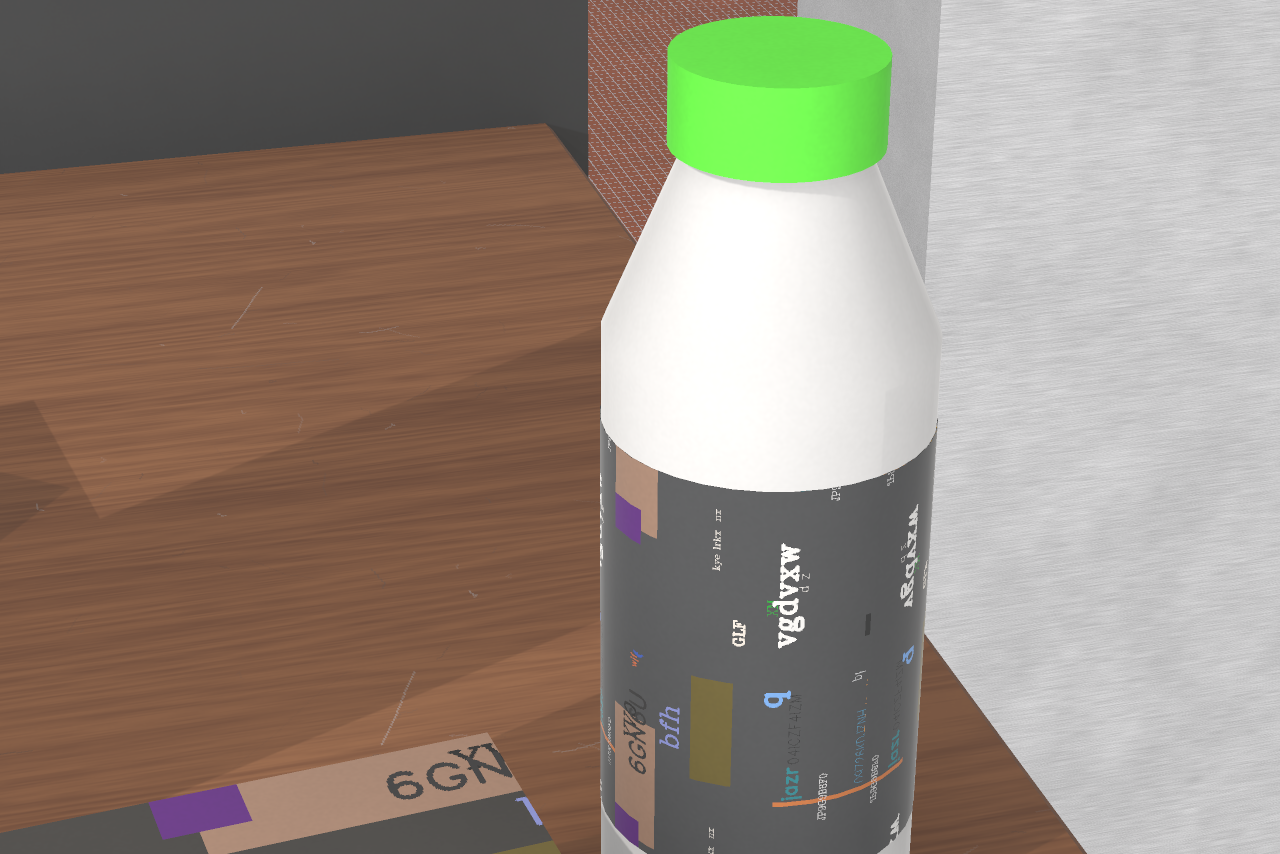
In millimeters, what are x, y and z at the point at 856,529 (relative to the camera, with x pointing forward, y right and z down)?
(360, 30, 14)

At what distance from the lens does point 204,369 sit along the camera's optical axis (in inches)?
22.51

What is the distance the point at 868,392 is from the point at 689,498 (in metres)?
0.029

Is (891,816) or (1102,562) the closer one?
(891,816)

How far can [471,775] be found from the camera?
0.377 m

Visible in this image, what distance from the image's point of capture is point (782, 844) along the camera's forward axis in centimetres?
38.1

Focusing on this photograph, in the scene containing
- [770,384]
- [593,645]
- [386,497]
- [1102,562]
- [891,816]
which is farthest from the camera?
[1102,562]

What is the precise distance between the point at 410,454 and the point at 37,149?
191 millimetres

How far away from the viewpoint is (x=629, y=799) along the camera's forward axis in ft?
1.276

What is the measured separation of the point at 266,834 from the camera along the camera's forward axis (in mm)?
364

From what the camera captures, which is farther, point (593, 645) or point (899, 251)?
point (593, 645)

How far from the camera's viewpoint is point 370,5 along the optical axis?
683mm

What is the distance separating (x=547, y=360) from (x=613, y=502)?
0.681ft

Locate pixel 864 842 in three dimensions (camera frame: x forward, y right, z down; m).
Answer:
(0.387, 0.033, 0.061)

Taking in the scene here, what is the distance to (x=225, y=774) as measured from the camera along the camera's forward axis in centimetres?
43.4

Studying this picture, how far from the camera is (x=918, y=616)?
1.246ft

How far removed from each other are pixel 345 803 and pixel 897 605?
8.3cm

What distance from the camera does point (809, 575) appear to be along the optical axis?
361mm

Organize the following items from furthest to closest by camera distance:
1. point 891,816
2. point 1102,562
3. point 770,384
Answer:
point 1102,562
point 891,816
point 770,384

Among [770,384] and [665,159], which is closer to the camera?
[770,384]

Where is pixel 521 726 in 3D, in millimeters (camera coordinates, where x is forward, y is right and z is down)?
(447, -20, 51)

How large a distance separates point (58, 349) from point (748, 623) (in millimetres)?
263

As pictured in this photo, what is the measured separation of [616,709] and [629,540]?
0.099 ft
